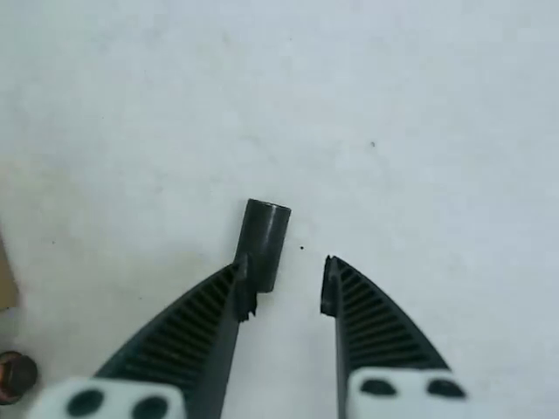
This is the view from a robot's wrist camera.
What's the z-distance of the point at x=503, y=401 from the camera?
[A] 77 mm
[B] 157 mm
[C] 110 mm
[B]
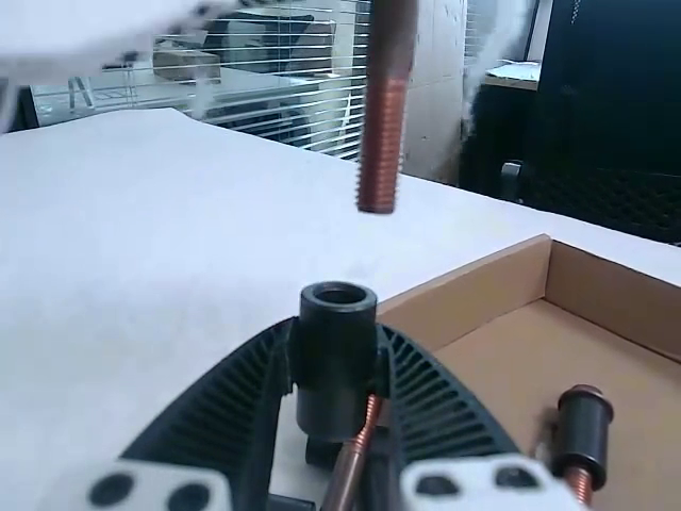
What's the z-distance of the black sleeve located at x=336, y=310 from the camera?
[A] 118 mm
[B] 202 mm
[A]
